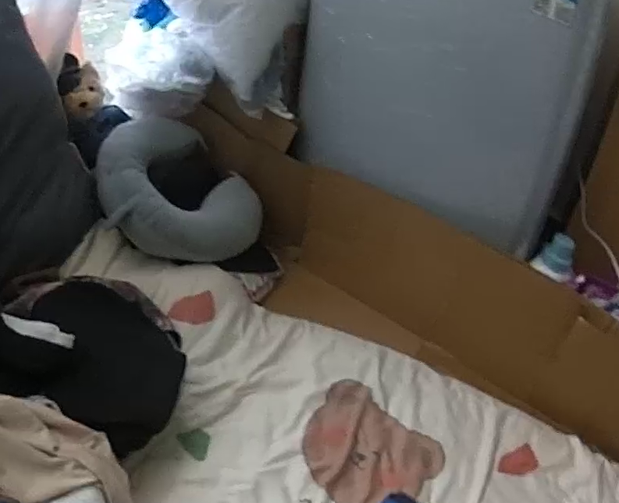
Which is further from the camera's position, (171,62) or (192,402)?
(171,62)

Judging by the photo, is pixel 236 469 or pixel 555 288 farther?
pixel 555 288

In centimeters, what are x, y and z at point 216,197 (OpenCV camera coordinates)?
(-15.9, -9.5, 99.3)

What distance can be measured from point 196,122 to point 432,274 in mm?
511

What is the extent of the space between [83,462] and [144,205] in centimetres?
43.9

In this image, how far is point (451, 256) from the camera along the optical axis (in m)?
0.94

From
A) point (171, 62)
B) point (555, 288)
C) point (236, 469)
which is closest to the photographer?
point (236, 469)

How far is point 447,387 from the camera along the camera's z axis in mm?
908

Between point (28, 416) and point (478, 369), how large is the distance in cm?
73.7

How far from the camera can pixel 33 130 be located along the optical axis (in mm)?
802

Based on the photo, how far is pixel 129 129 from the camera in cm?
96.1

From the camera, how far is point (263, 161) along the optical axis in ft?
3.45

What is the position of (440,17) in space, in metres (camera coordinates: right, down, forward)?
(0.212, -0.363, 0.819)

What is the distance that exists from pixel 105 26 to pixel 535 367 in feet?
3.27

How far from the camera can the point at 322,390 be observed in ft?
2.79

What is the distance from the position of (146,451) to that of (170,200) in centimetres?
42.6

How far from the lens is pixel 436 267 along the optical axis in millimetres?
961

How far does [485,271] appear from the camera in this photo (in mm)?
905

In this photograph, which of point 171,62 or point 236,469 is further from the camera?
point 171,62

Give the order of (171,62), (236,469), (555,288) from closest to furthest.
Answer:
1. (236,469)
2. (555,288)
3. (171,62)

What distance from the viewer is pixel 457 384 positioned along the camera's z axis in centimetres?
91.8

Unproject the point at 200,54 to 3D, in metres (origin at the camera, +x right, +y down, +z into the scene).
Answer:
(-0.176, -0.350, 0.954)

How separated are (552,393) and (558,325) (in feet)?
0.41
